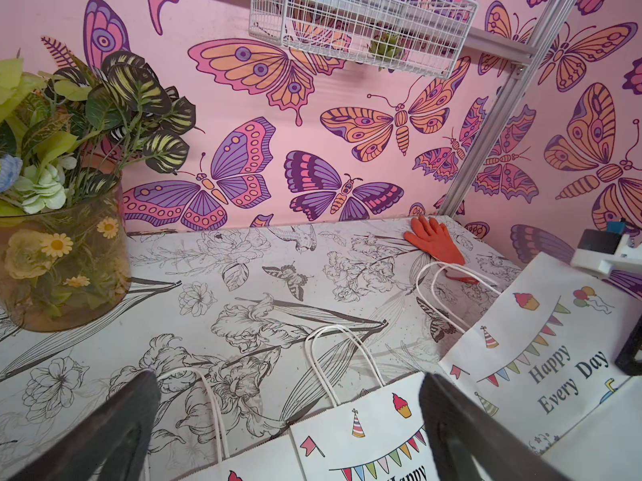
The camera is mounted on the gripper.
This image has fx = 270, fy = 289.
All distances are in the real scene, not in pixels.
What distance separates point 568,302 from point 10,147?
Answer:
0.625 m
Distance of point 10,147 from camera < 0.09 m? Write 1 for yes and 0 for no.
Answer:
0
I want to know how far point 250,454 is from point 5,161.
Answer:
0.337 m
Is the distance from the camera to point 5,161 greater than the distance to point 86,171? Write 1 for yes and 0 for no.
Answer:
0
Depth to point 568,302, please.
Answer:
0.357 m
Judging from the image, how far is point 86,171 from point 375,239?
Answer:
0.551 m
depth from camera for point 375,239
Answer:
0.656 m
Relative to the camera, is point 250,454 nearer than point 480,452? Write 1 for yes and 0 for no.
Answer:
0
